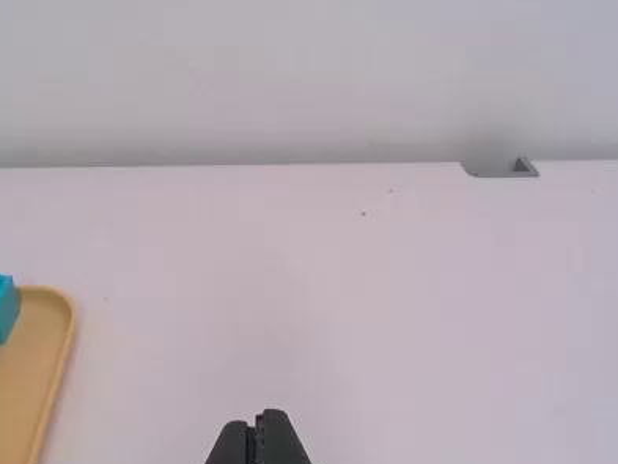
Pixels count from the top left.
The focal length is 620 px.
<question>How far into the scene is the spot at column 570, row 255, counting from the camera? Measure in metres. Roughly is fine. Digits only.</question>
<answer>0.47</answer>
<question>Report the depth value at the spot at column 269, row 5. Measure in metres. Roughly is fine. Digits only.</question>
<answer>0.52</answer>
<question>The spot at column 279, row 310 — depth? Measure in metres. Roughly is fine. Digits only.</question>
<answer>0.40</answer>
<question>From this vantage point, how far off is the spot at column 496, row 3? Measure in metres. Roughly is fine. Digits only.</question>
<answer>0.54</answer>
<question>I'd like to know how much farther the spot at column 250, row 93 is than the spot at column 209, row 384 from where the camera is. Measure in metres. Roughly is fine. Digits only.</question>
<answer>0.21</answer>
